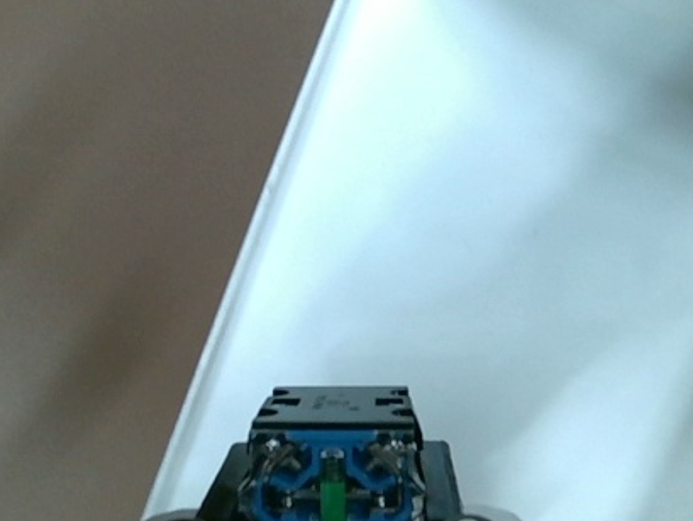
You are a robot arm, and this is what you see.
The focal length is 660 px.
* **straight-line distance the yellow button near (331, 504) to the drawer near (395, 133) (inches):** 3.4
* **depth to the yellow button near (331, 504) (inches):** 5.0
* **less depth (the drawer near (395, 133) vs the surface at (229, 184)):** drawer near (395, 133)
